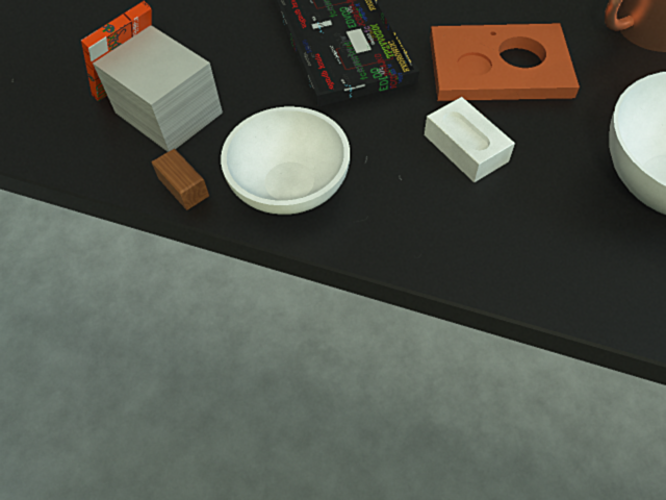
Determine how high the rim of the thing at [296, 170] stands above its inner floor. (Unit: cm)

3.4 centimeters.

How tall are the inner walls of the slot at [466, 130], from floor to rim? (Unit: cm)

0.5 centimeters.

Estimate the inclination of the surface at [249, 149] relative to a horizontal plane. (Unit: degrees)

52°.

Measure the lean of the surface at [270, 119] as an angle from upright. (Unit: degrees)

9°.

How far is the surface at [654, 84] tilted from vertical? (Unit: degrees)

7°.

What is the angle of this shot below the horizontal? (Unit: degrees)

58°.

